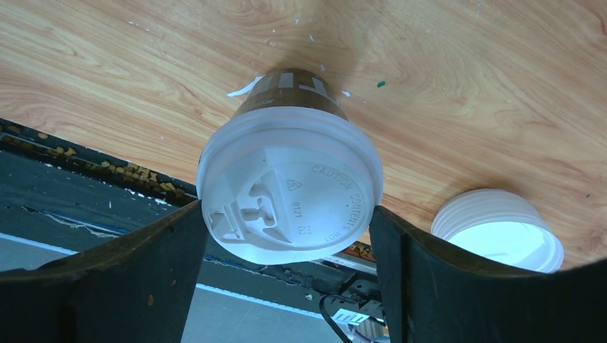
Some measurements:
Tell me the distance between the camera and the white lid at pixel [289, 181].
~122 mm
